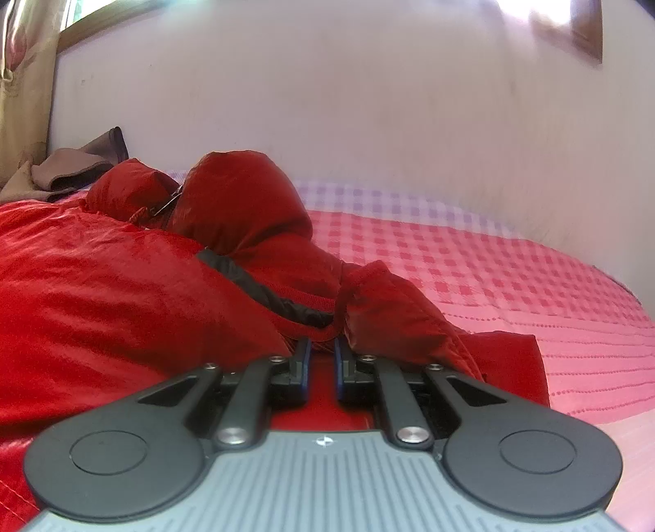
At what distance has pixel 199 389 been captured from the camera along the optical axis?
0.247ft

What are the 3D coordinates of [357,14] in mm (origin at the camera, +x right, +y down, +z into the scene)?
(57, -382, 323)

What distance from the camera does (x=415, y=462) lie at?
0.165 feet

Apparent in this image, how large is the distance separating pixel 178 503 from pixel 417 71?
1.564 ft

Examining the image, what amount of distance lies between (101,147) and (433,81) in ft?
2.015

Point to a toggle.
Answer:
(168, 205)

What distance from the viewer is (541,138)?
0.332 metres

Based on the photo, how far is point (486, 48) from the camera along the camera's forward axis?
0.298m

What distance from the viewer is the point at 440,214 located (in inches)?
16.83

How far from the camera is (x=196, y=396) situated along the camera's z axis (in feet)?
0.236

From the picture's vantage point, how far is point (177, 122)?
458mm

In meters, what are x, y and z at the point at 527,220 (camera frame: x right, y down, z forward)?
(0.322, -0.091, 0.393)

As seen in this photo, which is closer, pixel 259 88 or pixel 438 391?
pixel 438 391

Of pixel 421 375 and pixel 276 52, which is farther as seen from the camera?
pixel 276 52

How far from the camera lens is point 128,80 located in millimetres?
429

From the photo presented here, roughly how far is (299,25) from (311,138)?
18.7 cm

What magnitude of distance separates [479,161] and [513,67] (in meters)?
0.162
